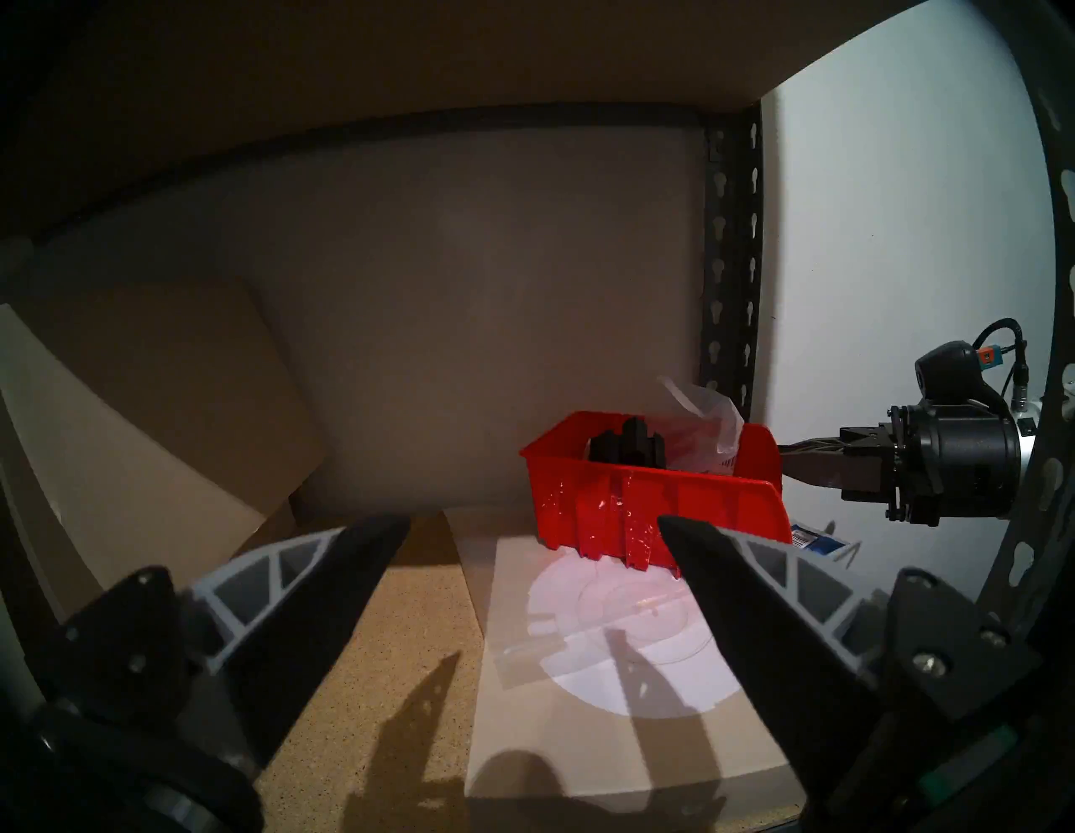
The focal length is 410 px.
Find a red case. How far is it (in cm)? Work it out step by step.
Pixel: (599, 510)
Endpoints: (530, 486), (783, 505)
Span in pixels = sqrt((783 - 530)^2 + (505 - 486)^2) = 254 px
Real span: about 14.5 cm
Distance = focal length * real span / span in pixels = 410 * 14.5 / 254 = 23.4 cm
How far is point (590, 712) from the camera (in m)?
0.17
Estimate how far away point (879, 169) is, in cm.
34.4
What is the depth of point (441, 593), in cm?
30.5
